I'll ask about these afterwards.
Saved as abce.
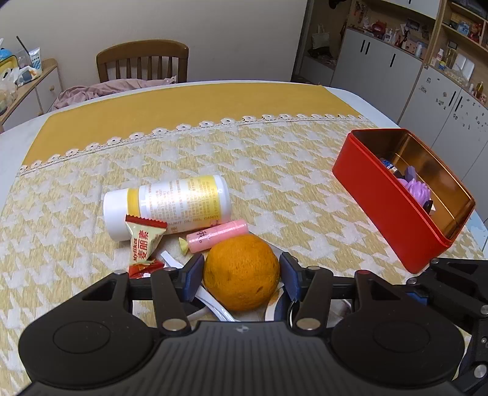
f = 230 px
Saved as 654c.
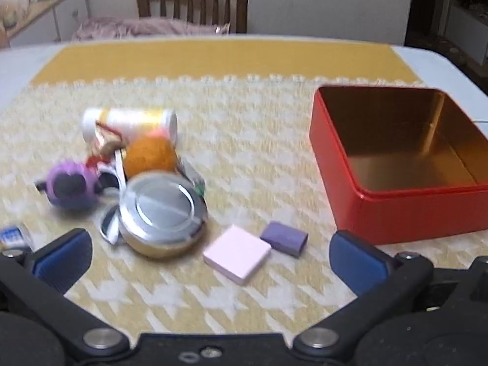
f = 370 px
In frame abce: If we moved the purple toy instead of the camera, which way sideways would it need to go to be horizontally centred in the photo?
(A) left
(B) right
A
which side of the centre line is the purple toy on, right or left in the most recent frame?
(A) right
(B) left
B
